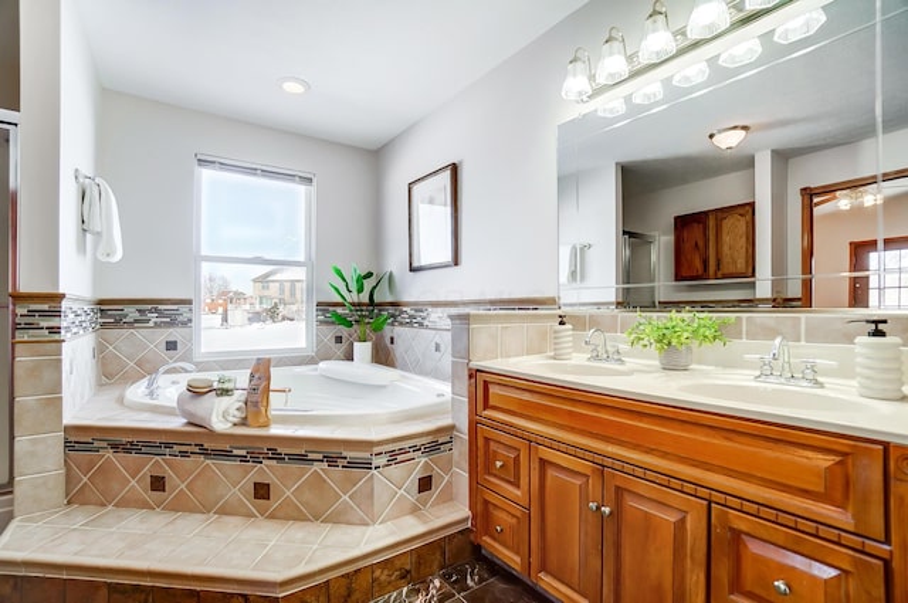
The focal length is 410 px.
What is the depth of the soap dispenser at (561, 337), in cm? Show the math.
Edge pixels: (562, 314), (562, 360)
True size ≈ 20.5 cm
Apparent size = 360 − 314 = 46 px
Depth = focal length × true size / apparent size = 410 × 20.5 / 46 = 182.7 cm
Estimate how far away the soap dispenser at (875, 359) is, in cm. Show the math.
Edge pixels: (873, 317), (884, 400)
True size ≈ 21.1 cm
Apparent size = √((884 − 873)² + (400 − 317)²) = 84 px
Depth = focal length × true size / apparent size = 410 × 21.1 / 84 = 103.0 cm
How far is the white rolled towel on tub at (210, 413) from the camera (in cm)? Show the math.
Edge pixels: (177, 409), (245, 410)
True size ≈ 30.0 cm
Apparent size = √((245 − 177)² + (410 − 409)²) = 68 px
Depth = focal length × true size / apparent size = 410 × 30.0 / 68 = 180.9 cm
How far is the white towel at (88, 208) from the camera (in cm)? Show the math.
Edge pixels: (89, 176), (91, 234)
True size ≈ 29.8 cm
Apparent size = √((91 − 89)² + (234 − 176)²) = 58 px
Depth = focal length × true size / apparent size = 410 × 29.8 / 58 = 210.7 cm
